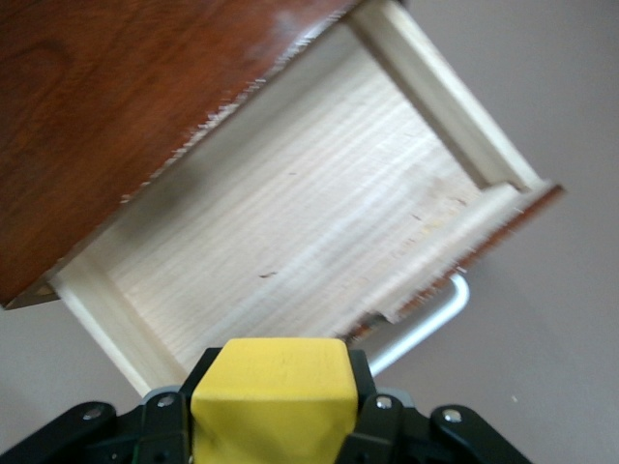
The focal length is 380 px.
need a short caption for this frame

Wrist view of an open, empty wooden drawer

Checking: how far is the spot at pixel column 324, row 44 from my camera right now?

30.6 cm

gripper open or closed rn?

It's partly open, with its jaws on either side of a yellow block.

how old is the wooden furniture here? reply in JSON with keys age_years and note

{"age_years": null, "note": "can't tell age from the photo"}

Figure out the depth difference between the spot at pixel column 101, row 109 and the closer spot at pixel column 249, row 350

9.8 cm

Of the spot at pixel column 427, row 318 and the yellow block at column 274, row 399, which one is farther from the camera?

the spot at pixel column 427, row 318

